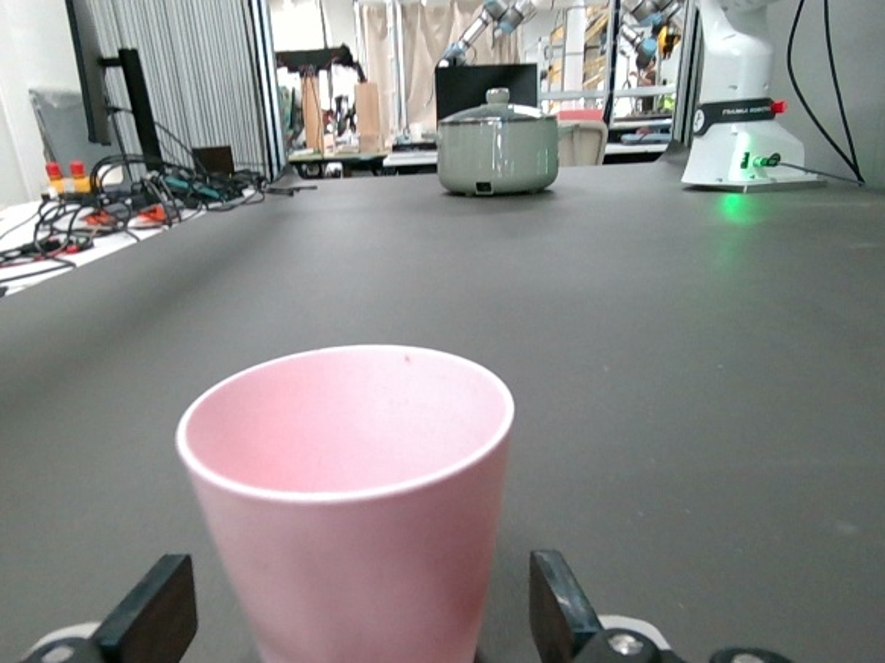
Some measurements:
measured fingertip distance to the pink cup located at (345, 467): 3.6 centimeters
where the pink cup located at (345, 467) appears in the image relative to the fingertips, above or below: above
